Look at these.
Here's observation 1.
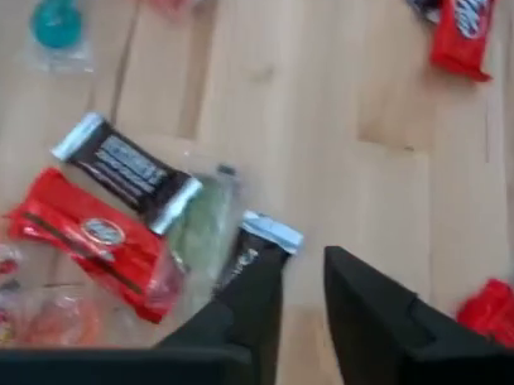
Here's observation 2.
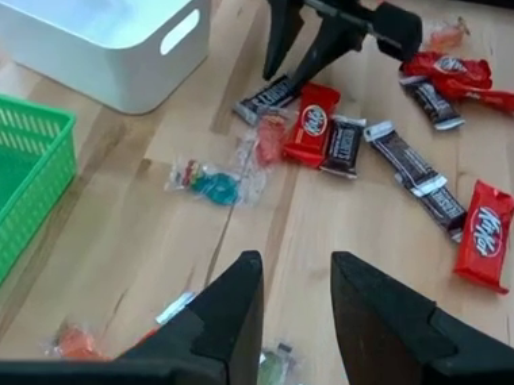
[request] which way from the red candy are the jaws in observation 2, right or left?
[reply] left
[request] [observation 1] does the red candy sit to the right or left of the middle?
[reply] right
